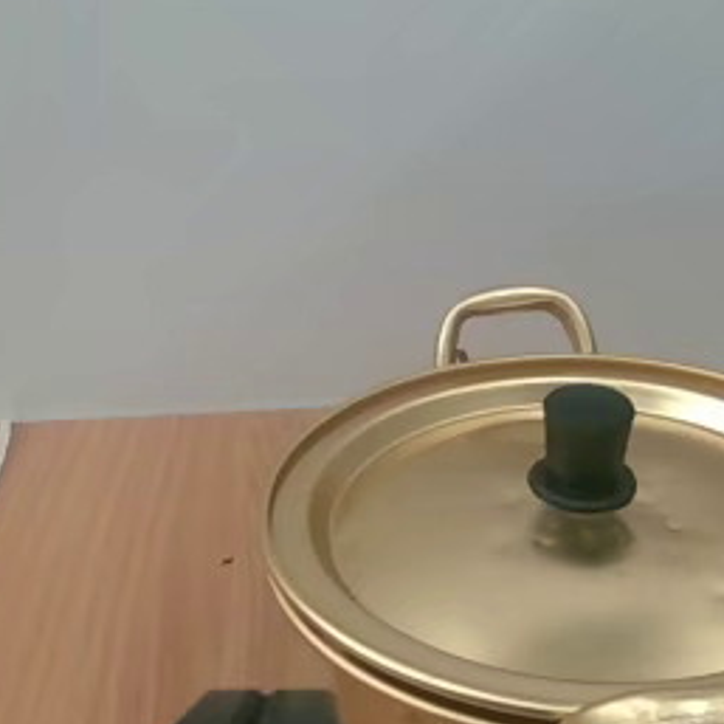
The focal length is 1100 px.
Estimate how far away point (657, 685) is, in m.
0.214
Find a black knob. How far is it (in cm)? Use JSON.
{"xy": [581, 477], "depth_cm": 27.6}
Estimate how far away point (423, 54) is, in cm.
42.6
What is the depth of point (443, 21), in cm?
41.9
